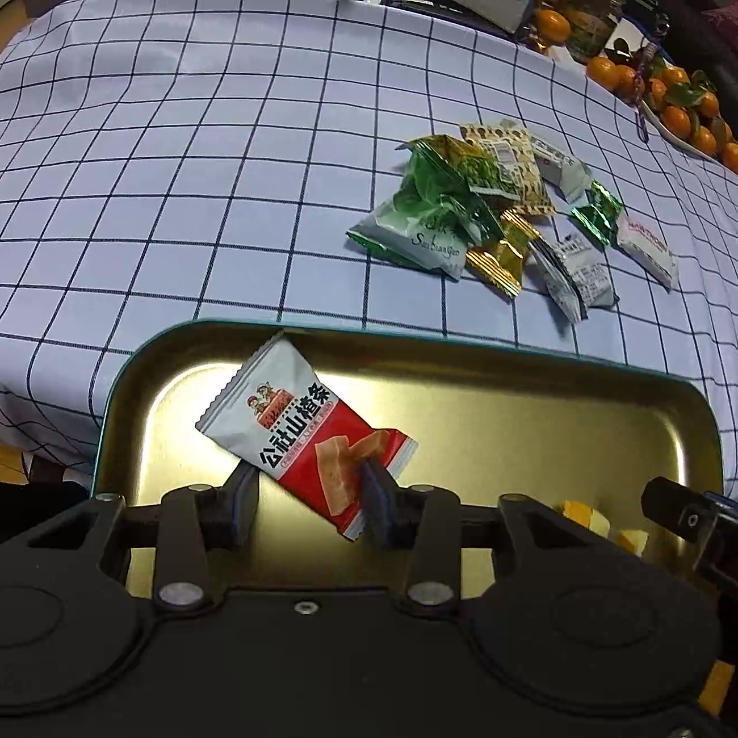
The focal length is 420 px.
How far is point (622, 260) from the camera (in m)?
0.226
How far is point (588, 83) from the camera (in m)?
0.270
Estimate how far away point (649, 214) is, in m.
0.246
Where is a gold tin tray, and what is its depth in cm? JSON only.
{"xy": [551, 429], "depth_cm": 18.0}
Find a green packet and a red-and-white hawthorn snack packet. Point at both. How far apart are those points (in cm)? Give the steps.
Green packet: at (485, 175), depth ≈ 19.9 cm
Red-and-white hawthorn snack packet: at (273, 416), depth ≈ 15.3 cm
Gap in the image plane ≈ 16.4 cm
Depth gap = 19.9 − 15.3 = 4.6 cm
Distance = √(gap in the image plane² + depth gap²) = √(16.4² + 4.6²) = 17.0 cm
